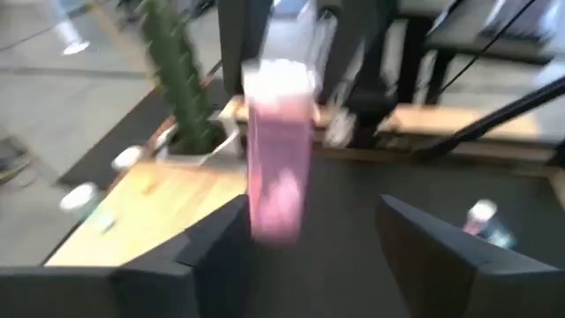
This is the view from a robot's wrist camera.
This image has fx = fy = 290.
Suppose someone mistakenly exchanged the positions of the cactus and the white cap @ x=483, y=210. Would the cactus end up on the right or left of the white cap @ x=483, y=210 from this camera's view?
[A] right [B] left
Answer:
[A] right
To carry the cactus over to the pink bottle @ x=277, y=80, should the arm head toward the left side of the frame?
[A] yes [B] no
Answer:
[B] no
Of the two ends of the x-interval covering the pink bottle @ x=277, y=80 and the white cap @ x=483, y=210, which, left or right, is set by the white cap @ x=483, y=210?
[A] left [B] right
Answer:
[B] right
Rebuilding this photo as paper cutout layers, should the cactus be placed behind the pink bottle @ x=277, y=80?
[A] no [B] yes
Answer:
[B] yes
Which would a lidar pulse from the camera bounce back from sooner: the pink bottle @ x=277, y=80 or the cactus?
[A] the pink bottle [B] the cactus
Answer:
[A] the pink bottle
